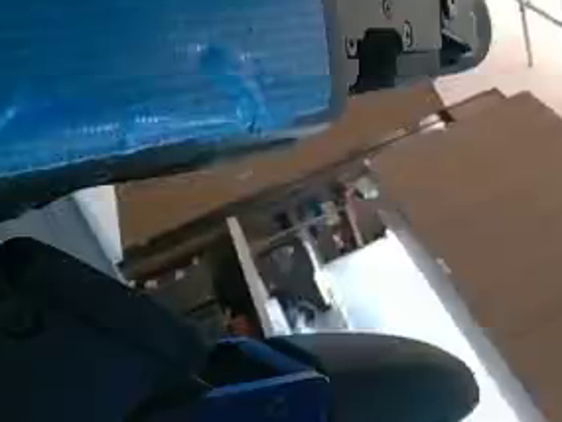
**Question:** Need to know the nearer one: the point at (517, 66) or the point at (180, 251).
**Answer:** the point at (180, 251)

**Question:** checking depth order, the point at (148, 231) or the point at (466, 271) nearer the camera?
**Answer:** the point at (466, 271)

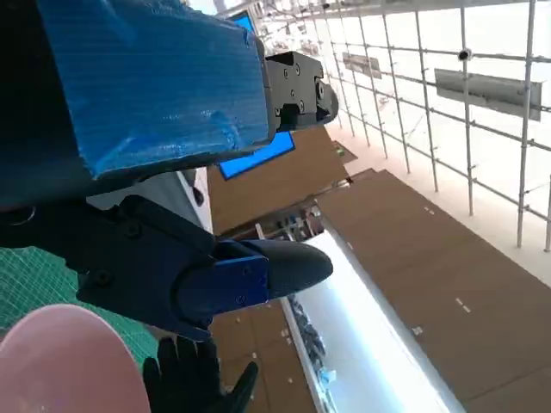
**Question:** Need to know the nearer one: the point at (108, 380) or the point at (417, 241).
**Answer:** the point at (108, 380)

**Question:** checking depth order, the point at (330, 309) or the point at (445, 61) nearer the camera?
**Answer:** the point at (330, 309)

